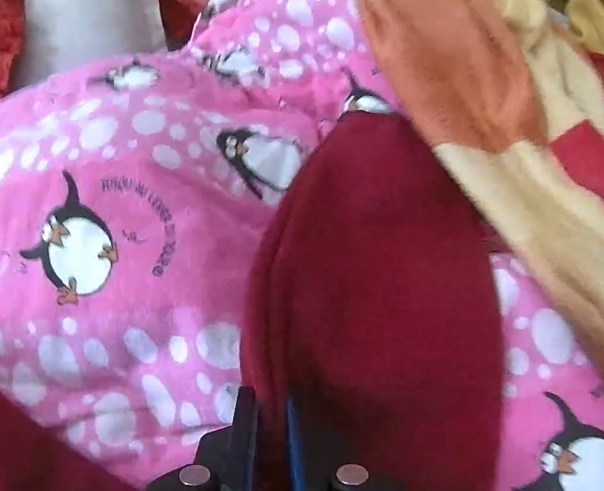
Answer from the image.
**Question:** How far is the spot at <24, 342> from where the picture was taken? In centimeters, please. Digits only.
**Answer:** 12.9

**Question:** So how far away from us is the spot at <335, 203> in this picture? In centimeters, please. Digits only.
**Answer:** 17.4

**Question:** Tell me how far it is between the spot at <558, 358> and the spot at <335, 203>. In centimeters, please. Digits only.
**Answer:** 11.9

